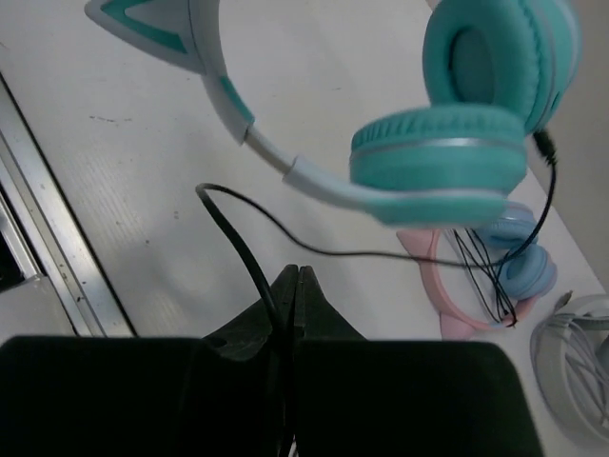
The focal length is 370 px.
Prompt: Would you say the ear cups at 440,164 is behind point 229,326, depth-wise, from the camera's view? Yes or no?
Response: Yes.

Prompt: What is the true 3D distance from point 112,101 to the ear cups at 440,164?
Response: 37.9 centimetres.

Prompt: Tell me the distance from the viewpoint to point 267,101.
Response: 48.7 centimetres.

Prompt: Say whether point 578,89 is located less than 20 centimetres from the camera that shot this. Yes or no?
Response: No.

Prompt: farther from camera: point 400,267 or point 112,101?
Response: Point 400,267.

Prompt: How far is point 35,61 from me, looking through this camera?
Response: 38.0 centimetres.

